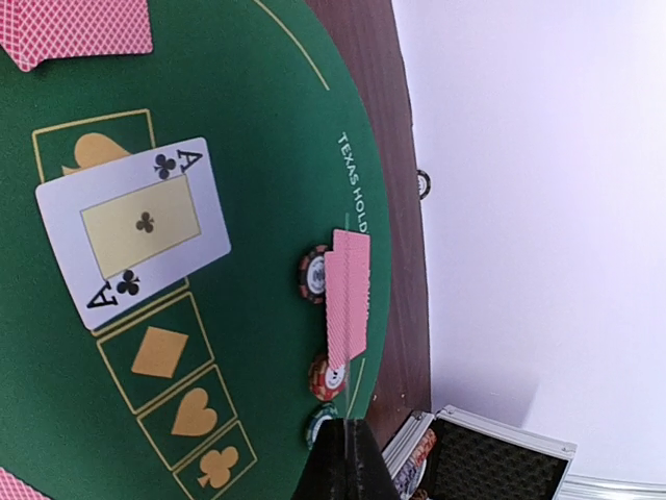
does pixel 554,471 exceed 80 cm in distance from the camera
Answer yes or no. No.
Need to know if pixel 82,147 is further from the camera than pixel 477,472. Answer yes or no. No.
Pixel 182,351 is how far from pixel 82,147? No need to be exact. Straight line: 11 cm.
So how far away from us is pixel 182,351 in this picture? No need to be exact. Roughly 16 cm from the viewpoint.
